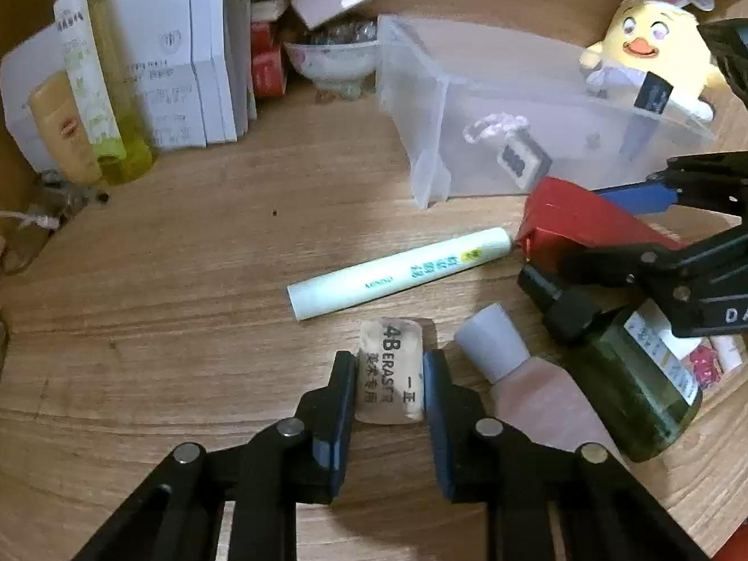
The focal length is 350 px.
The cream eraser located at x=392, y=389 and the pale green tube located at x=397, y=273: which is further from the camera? pale green tube
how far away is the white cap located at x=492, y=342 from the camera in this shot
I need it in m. 0.117
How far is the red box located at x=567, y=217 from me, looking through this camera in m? 0.157
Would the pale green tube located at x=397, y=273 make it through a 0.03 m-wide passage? yes
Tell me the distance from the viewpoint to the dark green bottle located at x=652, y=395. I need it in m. 0.091
